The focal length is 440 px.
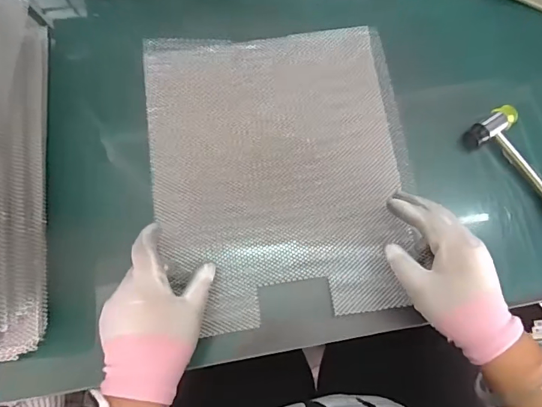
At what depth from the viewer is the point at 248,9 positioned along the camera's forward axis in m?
0.69

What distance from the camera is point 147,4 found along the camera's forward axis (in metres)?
0.65

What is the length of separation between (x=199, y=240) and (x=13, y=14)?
0.30 m

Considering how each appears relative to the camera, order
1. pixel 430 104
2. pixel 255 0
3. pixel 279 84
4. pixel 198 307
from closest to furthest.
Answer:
1. pixel 198 307
2. pixel 279 84
3. pixel 255 0
4. pixel 430 104

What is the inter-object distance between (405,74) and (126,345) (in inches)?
32.12

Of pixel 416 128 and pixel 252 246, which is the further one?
pixel 416 128

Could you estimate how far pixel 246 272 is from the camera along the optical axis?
458 mm

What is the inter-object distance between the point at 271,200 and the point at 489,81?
612 mm

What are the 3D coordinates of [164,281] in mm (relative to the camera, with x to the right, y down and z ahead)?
(-94, 69, 390)

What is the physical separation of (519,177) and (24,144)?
0.54m

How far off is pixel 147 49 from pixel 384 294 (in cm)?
36.7

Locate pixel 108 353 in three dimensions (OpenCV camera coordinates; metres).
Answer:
(-0.142, 0.131, 0.389)

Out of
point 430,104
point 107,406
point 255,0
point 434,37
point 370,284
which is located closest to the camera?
point 107,406

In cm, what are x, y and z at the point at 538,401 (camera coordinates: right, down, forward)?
(22.1, 16.3, 35.4)

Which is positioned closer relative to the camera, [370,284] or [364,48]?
[370,284]

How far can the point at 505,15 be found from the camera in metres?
0.76

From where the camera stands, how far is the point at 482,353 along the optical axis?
1.210 ft

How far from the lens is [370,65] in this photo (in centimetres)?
50.6

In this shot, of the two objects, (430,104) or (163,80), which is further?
(430,104)

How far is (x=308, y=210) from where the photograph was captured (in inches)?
18.75

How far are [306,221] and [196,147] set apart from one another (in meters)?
0.14

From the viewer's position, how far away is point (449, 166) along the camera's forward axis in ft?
3.29

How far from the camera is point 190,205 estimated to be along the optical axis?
0.46 metres
